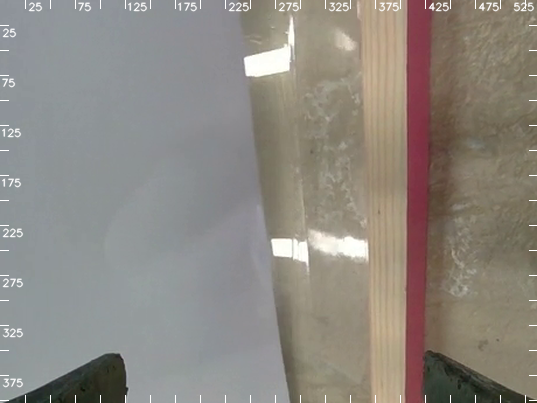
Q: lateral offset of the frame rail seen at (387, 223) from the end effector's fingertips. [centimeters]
right: 4.3
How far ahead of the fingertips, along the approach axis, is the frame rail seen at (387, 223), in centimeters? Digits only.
6.2
